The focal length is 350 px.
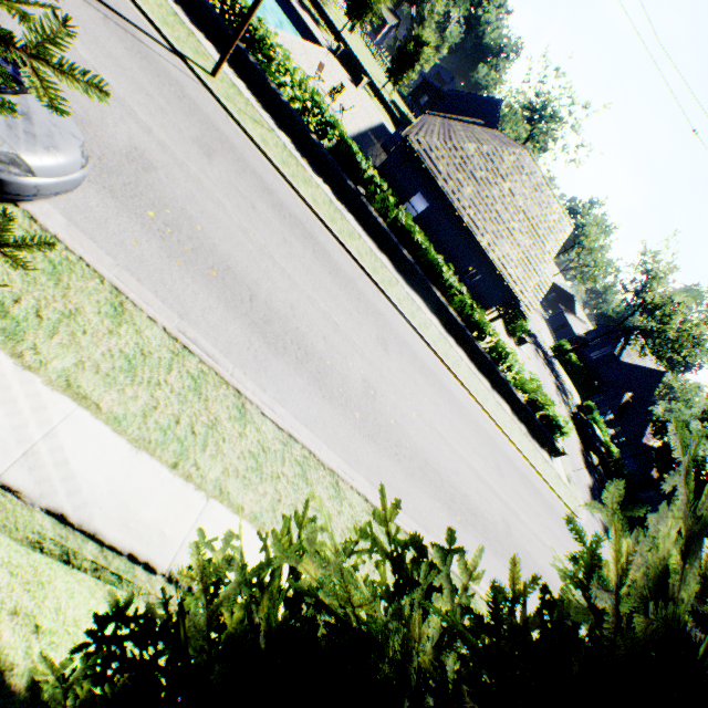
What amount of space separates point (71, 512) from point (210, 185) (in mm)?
8293

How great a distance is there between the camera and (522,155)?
20.3m

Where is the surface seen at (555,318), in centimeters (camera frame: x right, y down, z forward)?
(4185, -745, 7338)

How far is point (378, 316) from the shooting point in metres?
13.5

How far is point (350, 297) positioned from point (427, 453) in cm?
587

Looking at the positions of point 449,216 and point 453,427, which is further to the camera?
point 449,216

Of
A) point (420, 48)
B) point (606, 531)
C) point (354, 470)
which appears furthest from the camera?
point (420, 48)

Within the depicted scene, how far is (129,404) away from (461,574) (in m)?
5.03

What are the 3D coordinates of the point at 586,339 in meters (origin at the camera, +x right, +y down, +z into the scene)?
(41.77, -2.68, 63.50)

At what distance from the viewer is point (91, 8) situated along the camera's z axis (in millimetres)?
9227

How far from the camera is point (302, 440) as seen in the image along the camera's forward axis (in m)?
7.50

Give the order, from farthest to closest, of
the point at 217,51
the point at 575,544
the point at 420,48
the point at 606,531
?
1. the point at 420,48
2. the point at 606,531
3. the point at 575,544
4. the point at 217,51

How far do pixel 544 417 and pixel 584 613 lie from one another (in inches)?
933

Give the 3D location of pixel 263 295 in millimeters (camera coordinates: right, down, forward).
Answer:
(-2280, -1469, 8953)

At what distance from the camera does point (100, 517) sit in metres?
4.41

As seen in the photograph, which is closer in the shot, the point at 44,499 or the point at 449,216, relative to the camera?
the point at 44,499

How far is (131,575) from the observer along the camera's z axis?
4.36 meters

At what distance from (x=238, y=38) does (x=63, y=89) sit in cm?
682

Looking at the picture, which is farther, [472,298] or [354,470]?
[472,298]

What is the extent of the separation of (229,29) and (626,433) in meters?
57.8

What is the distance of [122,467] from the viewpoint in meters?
4.83

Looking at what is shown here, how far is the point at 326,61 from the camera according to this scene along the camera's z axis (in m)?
29.4

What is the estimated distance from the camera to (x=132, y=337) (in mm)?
5781
